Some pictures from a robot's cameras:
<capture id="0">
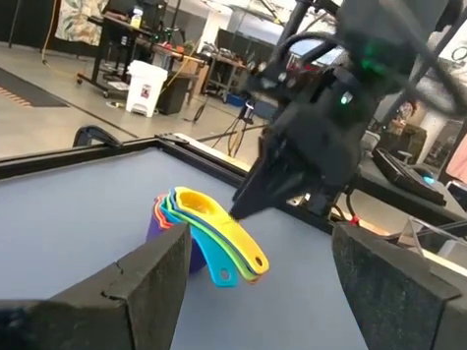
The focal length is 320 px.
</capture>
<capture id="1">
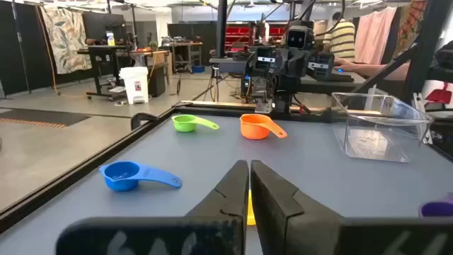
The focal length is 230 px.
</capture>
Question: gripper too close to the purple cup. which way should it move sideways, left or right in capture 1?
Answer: left

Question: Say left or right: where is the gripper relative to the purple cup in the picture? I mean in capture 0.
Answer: right

